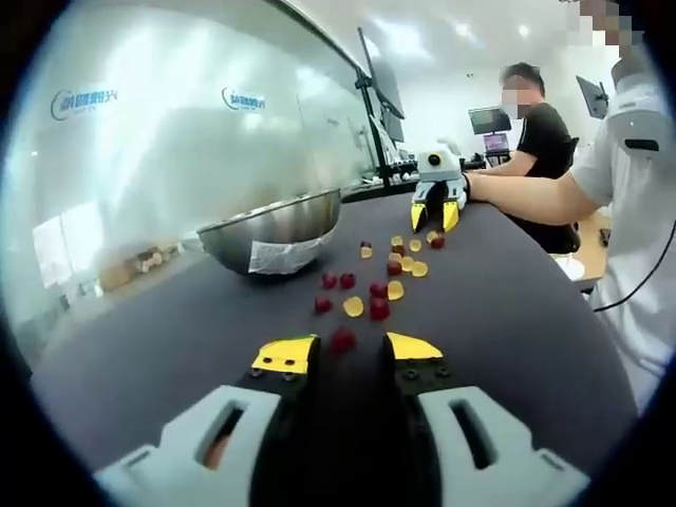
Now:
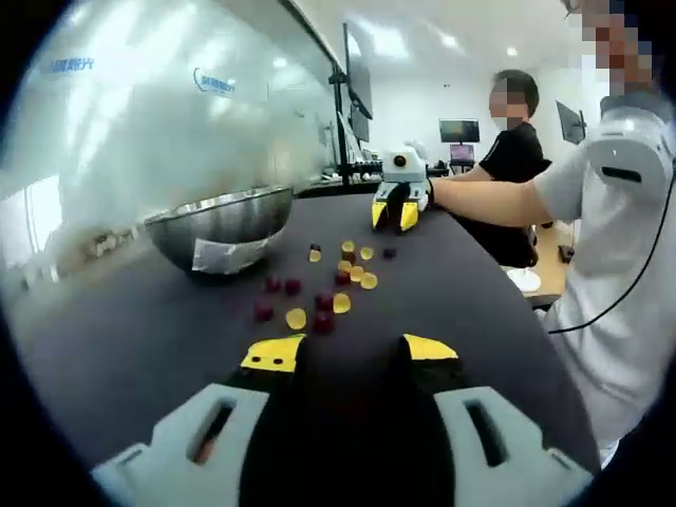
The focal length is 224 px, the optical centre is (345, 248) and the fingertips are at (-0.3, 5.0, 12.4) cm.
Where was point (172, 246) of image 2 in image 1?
[227, 251]
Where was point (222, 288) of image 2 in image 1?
[279, 287]
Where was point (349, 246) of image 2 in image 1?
[397, 240]
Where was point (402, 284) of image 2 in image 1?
[452, 272]
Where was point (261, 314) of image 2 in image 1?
[319, 306]
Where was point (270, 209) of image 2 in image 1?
[320, 210]
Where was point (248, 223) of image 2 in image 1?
[301, 224]
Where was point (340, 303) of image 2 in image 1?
[394, 290]
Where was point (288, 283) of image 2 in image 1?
[343, 277]
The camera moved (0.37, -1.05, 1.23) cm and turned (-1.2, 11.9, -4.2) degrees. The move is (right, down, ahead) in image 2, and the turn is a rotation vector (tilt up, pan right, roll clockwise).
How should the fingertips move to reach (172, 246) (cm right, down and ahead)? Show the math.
Same point in image 1: (227, 251)
Lens distortion: too large to triangulate
Depth ≈ 17.3 cm
Right of the camera ≈ -17.1 cm
Down from the camera ≈ -0.2 cm
Offset = (right, down, depth) - fingertips = (-17.1, -0.2, 17.3) - (-0.3, 5.0, 12.4) = (-16.8, -5.2, 4.9) cm
Would the fingertips close on that exact spot? no
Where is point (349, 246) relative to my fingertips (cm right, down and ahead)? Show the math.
Same point in image 1: (397, 240)
Lens distortion: small
With the camera's turn undone = (397, 240) rotated by (1.2, -11.9, 4.2) degrees = (350, 238)
Shift in y = 238 - 246 = -8 px, too small to triangulate
Depth ≈ 29.1 cm
Right of the camera = (x - centre x) × depth / focal length = (349 - 345) × 29.1 / 224 = 0.5 cm
Down from the camera = (y - centre y) × depth / focal length = (246 - 248) × 29.1 / 224 = -0.3 cm
Offset = (right, down, depth) - fingertips = (0.5, -0.3, 29.1) - (-0.3, 5.0, 12.4) = (0.8, -5.3, 16.7) cm
Would the fingertips close on that exact spot? no
